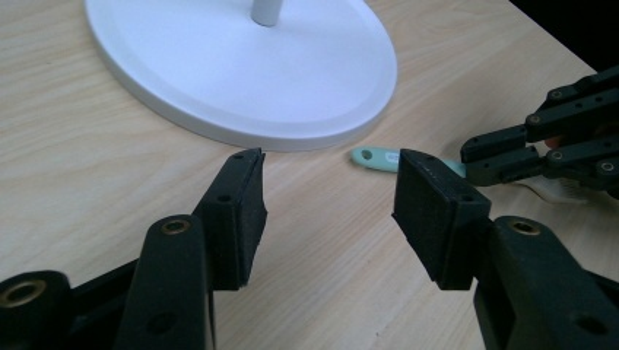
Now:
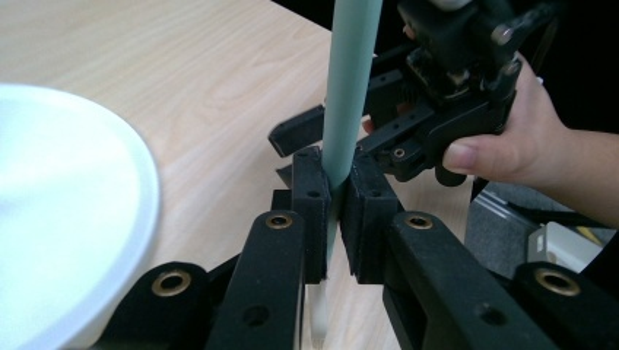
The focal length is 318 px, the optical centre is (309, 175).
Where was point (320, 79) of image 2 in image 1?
[509, 40]
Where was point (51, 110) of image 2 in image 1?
out of view
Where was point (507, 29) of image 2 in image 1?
out of view
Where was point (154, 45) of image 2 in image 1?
out of view
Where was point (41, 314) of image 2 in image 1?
[321, 108]
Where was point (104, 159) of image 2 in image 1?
[354, 27]
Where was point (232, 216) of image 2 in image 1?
[442, 111]
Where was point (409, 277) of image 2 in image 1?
on the gripper
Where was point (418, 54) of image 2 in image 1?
moved
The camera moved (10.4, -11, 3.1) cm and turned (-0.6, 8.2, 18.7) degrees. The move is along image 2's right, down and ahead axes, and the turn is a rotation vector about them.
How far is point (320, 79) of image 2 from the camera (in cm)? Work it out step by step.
Match in image 1: (509, 40)
Lens distortion: small
With the camera's turn undone = (509, 40) rotated by (0.6, -8.2, -18.7) degrees = (402, -2)
Parallax in x = 402 - 320 = 82 px
Pixels from centre = 402 - 309 = 93 px
Depth = (focal length × move right - pixels from centre × move ahead) / parallax = (318 × 10.4 - 93 × 3.1) / 82 = (3307.2 - 288.3) / 82 = 3018.9 / 82 = 36.8 cm
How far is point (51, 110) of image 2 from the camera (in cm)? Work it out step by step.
Match in image 1: out of view, so can't triangulate
Depth by eye ≈ 23.2 cm
